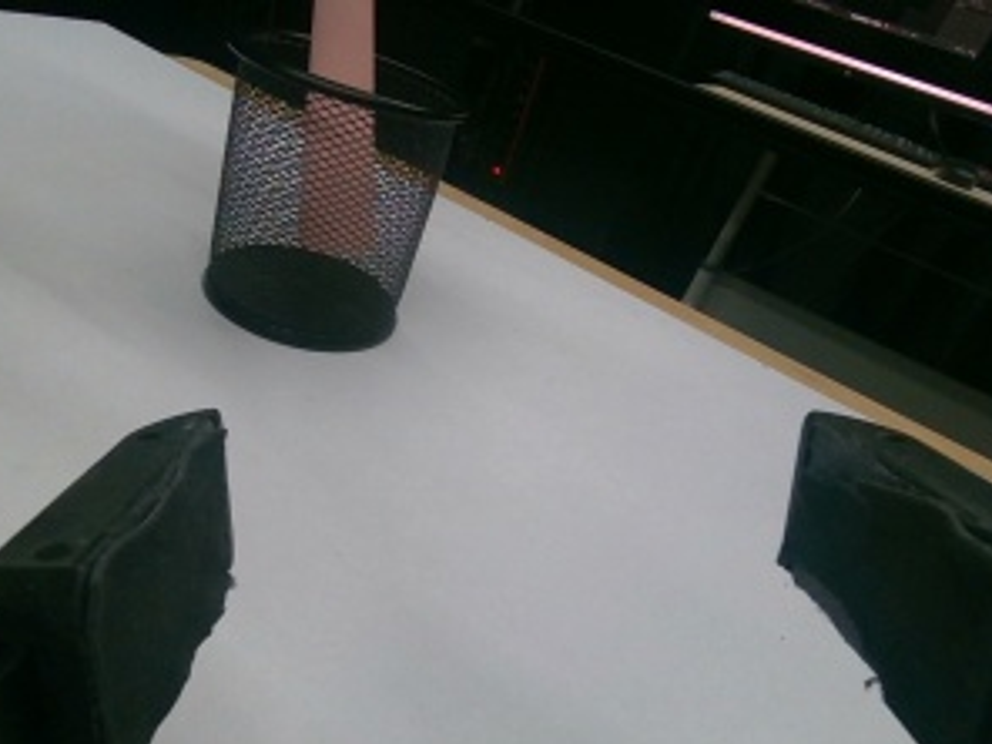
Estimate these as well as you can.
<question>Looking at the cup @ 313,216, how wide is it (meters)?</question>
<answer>Around 0.075 meters</answer>
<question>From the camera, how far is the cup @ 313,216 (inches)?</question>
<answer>Around 10.2 inches</answer>
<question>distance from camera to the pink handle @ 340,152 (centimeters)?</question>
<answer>Around 24.7 centimeters</answer>
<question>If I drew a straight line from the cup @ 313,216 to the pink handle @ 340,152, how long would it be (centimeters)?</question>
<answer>Around 2.5 centimeters</answer>
